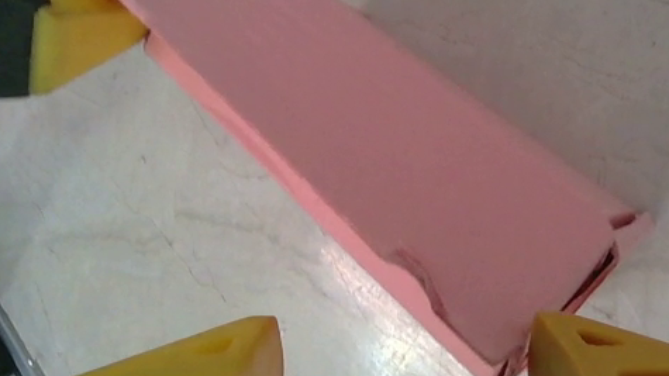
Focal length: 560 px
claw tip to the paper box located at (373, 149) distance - 4.9 cm
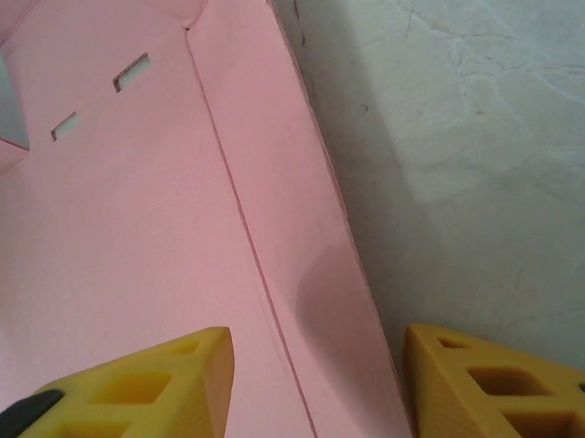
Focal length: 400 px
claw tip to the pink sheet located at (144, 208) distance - 7.9 cm
